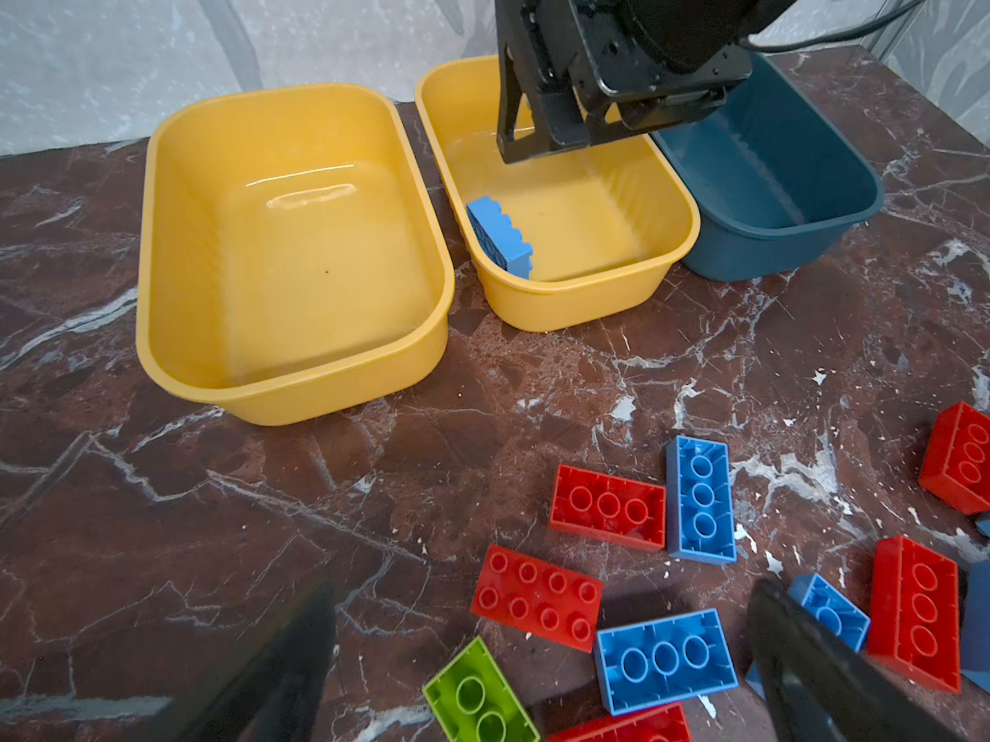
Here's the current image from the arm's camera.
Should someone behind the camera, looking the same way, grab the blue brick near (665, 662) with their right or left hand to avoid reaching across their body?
Right
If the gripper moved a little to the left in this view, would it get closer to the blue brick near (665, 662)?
No
